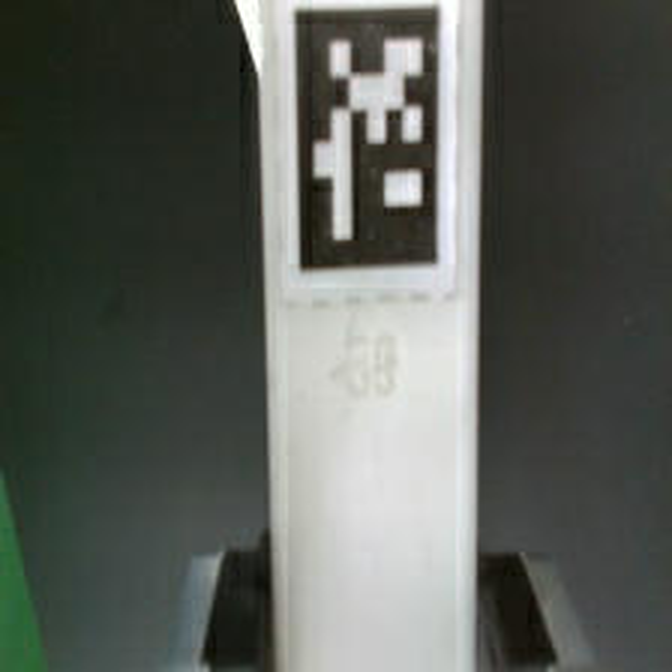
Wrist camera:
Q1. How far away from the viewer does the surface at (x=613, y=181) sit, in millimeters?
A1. 133

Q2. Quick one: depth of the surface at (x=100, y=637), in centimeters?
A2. 26.6

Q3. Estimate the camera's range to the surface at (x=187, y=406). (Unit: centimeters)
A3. 22.1

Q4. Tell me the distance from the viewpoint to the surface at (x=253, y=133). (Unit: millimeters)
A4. 194

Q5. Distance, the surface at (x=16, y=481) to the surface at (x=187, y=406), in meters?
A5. 0.160

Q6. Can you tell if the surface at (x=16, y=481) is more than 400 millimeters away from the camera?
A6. no

